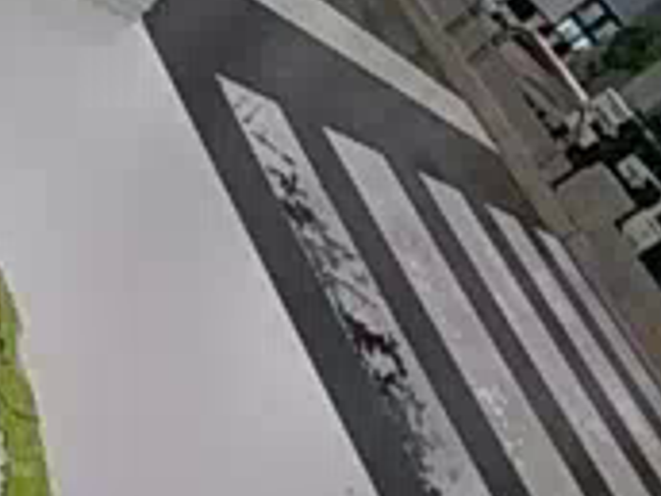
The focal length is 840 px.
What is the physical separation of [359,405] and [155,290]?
1918 millimetres

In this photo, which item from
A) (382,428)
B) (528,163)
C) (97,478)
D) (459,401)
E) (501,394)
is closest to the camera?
(97,478)

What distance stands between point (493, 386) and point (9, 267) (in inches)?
121.52

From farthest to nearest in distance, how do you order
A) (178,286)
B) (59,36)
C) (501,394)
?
1. (501,394)
2. (59,36)
3. (178,286)

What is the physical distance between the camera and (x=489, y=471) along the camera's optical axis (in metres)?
2.845

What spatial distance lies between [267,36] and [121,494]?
11.805 feet

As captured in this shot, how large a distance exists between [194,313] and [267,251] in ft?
6.460

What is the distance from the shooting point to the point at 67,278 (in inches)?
18.19

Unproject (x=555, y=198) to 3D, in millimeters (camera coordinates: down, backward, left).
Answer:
(-381, -6664, -1692)

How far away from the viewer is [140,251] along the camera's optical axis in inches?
21.10

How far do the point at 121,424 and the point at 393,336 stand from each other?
2473 millimetres

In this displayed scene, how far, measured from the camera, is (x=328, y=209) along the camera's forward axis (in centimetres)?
310.5

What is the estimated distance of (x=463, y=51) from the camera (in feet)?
24.158

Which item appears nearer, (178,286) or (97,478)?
(97,478)

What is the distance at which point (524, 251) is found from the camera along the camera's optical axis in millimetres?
5291

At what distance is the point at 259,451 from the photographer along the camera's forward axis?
506 millimetres

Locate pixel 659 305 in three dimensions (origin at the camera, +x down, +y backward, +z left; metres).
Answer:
(0.479, -7.235, -2.668)

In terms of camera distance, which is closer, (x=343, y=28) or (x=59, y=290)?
(x=59, y=290)

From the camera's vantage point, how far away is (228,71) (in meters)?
3.158

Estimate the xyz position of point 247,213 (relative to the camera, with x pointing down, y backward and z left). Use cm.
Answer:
(-10.5, -254.1, 25.9)

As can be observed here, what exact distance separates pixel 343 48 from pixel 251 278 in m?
4.326

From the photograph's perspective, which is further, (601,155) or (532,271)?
(601,155)

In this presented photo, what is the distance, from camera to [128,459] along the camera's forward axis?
0.415 m
